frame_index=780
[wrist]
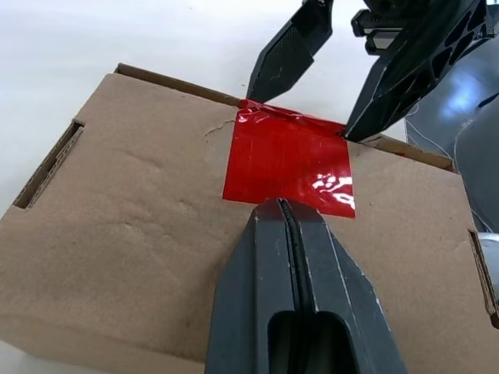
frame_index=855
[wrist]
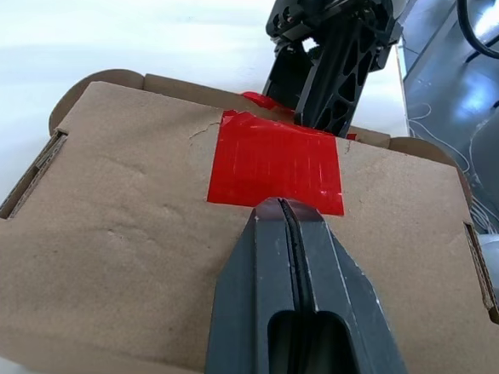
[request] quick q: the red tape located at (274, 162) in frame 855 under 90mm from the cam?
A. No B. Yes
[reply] A
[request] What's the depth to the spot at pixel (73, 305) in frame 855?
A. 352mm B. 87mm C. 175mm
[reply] B
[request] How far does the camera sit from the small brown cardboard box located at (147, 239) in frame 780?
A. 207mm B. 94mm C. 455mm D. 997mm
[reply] B
